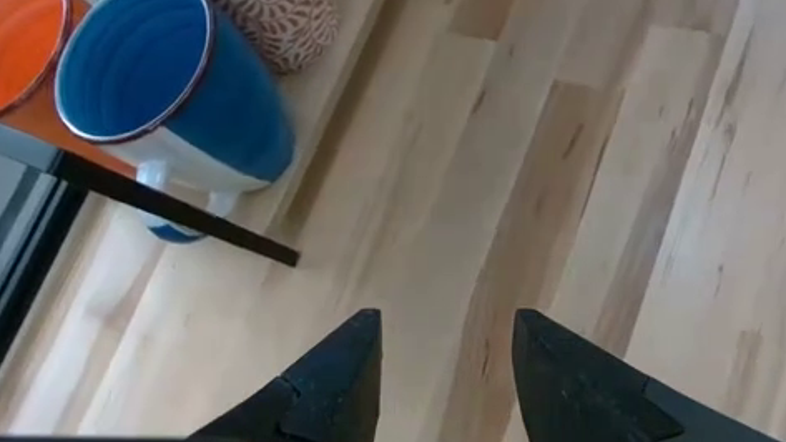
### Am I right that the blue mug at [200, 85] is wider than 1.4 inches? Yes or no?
yes

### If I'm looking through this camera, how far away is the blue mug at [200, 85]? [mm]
227 millimetres

